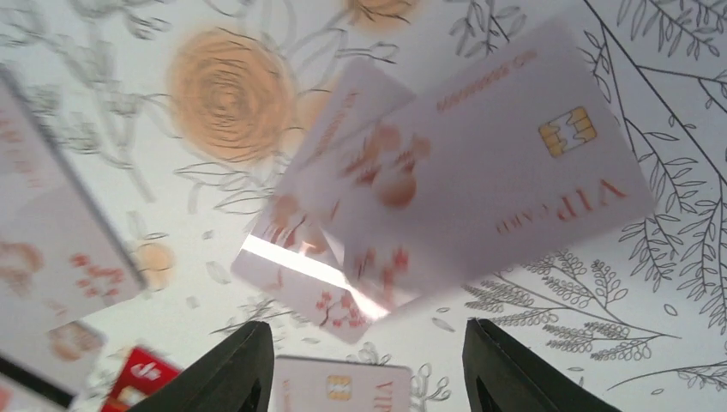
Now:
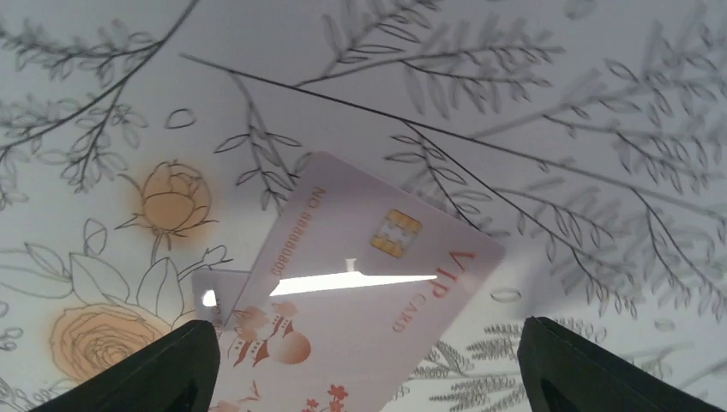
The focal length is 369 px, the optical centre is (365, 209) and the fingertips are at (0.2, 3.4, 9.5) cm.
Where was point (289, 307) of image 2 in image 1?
[424, 147]
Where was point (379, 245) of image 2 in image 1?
[544, 134]
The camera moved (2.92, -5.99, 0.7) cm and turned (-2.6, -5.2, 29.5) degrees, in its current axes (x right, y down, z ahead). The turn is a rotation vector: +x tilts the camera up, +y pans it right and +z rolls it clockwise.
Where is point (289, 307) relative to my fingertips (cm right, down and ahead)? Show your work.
Same point in image 1: (424, 147)
Lens distortion: small
Corrected for the turn = (424, 147) rotated by (2.6, 5.2, -29.5) degrees = (414, 99)
Disparity in y = 99 - 307 = -208 px
Pixels from centre = 99 - 209 = -110 px
Depth = (focal length · move down - pixels from centre · move ahead) / disparity = (369 · (-5.99) - (-110) · 0.7) / (-208) = (-2210.31 - (-77)) / (-208) = -2133.31 / (-208) = 10.3 cm
Right of the camera = (x - centre x) · depth / focal length = (289 - 365) · 10.3 / 369 = -2.1 cm
Down from the camera = (y - centre y) · depth / focal length = (307 - 209) · 10.3 / 369 = 2.7 cm
Offset = (right, down, depth) - fingertips = (-2.1, 2.7, 10.3) - (0.2, 3.4, 9.5) = (-2.3, -0.7, 0.8) cm
If I closed now, would that point be between the fingertips? maybe
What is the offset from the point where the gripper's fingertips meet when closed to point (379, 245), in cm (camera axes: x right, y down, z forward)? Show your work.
Same point in image 1: (544, 134)
Lens distortion: small
Corrected for the turn = (544, 134) rotated by (2.6, 5.2, -29.5) degrees = (520, 21)
Disparity in y = 21 - 245 = -224 px
Pixels from centre = 21 - 209 = -188 px
Depth = (focal length · move down - pixels from centre · move ahead) / disparity = (369 · (-5.99) - (-188) · 0.7) / (-224) = (-2210.31 - (-131.6)) / (-224) = -2078.71 / (-224) = 9.3 cm
Right of the camera = (x - centre x) · depth / focal length = (379 - 365) · 9.3 / 369 = 0.4 cm
Down from the camera = (y - centre y) · depth / focal length = (245 - 209) · 9.3 / 369 = 0.9 cm
Offset = (right, down, depth) - fingertips = (0.4, 0.9, 9.3) - (0.2, 3.4, 9.5) = (0.2, -2.5, -0.2) cm
If I closed now, would that point be between the fingertips? no
